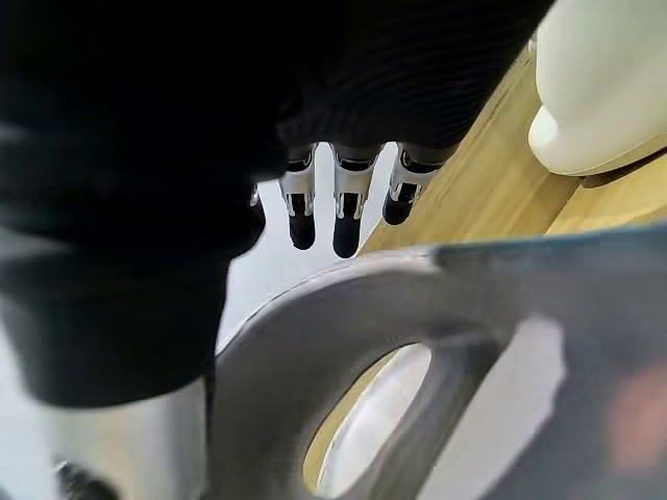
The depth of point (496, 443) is 78 mm.
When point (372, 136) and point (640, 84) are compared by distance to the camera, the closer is point (372, 136).
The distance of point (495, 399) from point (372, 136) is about 74 mm.
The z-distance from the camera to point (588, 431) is 67 mm.
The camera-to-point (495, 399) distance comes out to 84 mm.
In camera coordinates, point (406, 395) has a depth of 129 mm.
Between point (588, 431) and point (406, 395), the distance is 68 mm.
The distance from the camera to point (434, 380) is 90 mm.
